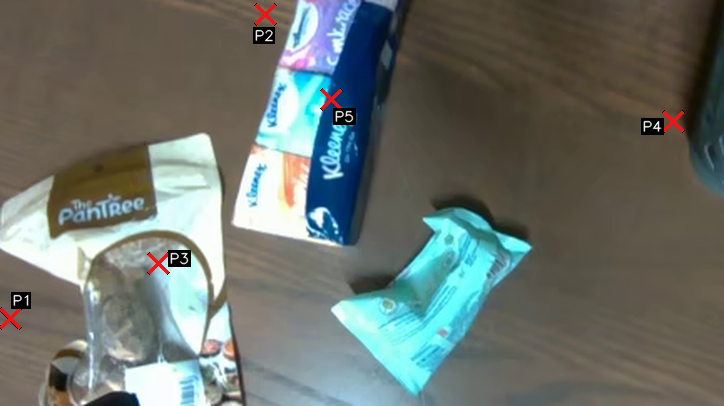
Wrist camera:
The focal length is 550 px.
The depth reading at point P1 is 420mm.
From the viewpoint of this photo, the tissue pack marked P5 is 346mm away.
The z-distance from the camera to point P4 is 380mm.
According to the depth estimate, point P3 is 394mm from the camera.
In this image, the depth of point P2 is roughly 424mm.
